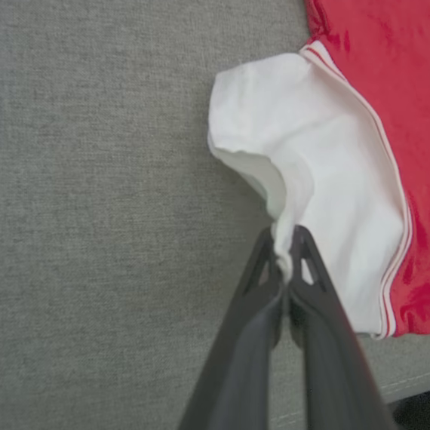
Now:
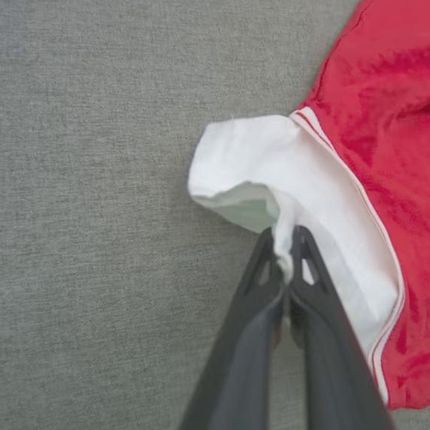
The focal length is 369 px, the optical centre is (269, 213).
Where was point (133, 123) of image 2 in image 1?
[154, 15]
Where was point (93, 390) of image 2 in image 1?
[104, 280]
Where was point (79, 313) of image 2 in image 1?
[92, 202]
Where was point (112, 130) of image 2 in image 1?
[132, 18]
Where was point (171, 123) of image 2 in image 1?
[193, 20]
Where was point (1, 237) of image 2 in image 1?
[10, 114]
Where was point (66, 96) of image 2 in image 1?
out of view
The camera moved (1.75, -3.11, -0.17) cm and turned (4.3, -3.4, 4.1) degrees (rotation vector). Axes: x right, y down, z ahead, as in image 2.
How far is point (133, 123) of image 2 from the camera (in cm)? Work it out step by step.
Same point in image 1: (154, 15)
Lens distortion: small
With the camera's turn undone = (154, 15) rotated by (-4.3, 3.4, -4.1) degrees = (169, 60)
Disparity in y = 60 - 123 = -63 px
Pixels from centre = 60 - 213 = -153 px
Depth = (focal length * move down - pixels from centre * move ahead) / disparity = (369 * (-3.11) - (-153) * (-0.17)) / (-63) = (-1147.59 - 26.01) / (-63) = -1173.6 / (-63) = 18.6 cm
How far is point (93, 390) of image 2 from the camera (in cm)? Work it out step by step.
Same point in image 1: (104, 280)
Lens distortion: small
With the camera's turn undone = (104, 280) rotated by (-4.3, 3.4, -4.1) degrees = (133, 318)
Disparity in y = 318 - 390 = -72 px
Pixels from centre = 318 - 213 = 105 px
Depth = (focal length * move down - pixels from centre * move ahead) / disparity = (369 * (-3.11) - 105 * (-0.17)) / (-72) = (-1147.59 - (-17.85)) / (-72) = -1129.74 / (-72) = 15.7 cm
